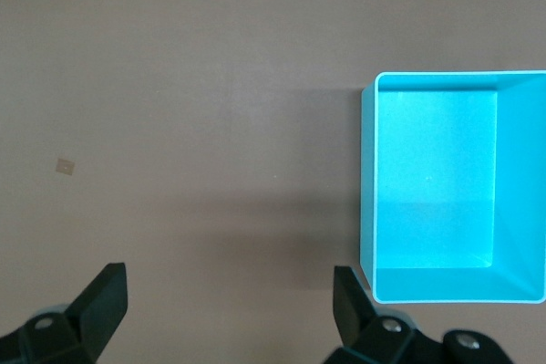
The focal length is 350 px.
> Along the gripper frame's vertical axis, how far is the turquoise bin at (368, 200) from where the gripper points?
down: 0.060 m
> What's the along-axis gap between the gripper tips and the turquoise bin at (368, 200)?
0.349 m
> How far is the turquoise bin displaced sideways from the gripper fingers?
right: 0.179 m
